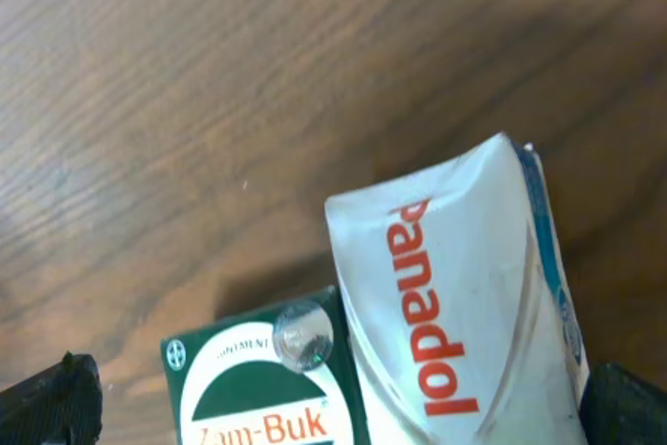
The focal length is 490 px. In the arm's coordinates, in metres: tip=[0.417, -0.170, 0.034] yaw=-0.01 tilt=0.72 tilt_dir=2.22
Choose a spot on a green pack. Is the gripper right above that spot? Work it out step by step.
Green pack: pixel (264, 398)
Going straight down, the gripper lands at: (361, 388)
Gap right in the picture ≈ -0.025 m
Gap up in the picture ≈ -0.005 m
Picture right, in the arm's axes = (cos(yaw), sin(yaw)) = (cos(-0.01), sin(-0.01)) = (1.000, -0.010)
Picture up, in the arm's axes = (-sin(yaw), cos(yaw)) = (0.010, 1.000)
Move = gap right · picture right + gap up · picture up = -0.025 · (1.000, -0.010) + (-0.005) · (0.010, 1.000) = (-0.025, -0.005) m
Target = tip + move = (0.417, -0.170) + (-0.025, -0.005) = (0.392, -0.175) m
Length of the move = √((-0.025)² + (-0.005)²) = 0.025 m
Lined up (within 0.02 m)? 0.025 ≥ 0.02, so no
